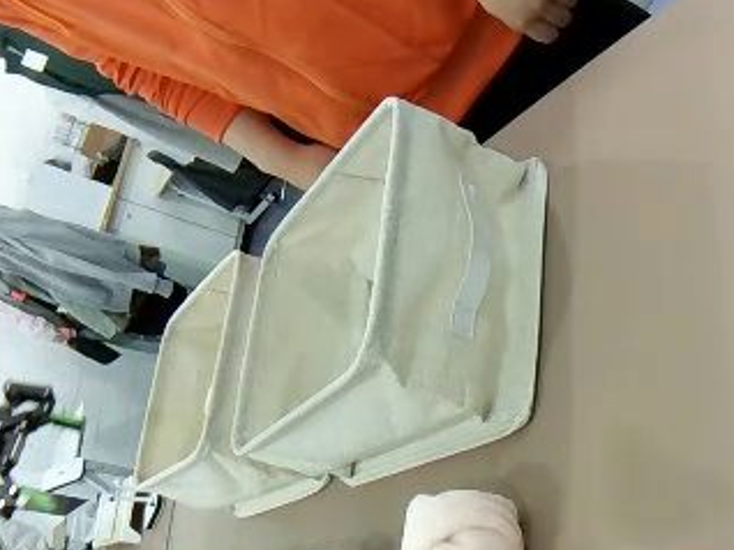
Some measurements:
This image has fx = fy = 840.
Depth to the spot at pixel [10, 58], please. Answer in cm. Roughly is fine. It's about 255 cm away.
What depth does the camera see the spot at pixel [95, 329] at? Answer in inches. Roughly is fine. Estimated at 115 in.
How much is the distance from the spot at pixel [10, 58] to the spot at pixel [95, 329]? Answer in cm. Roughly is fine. Roughly 100 cm in a straight line.
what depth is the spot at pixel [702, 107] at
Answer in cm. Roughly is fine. Approximately 49 cm.
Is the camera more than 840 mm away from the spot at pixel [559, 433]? no
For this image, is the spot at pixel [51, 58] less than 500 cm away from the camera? yes
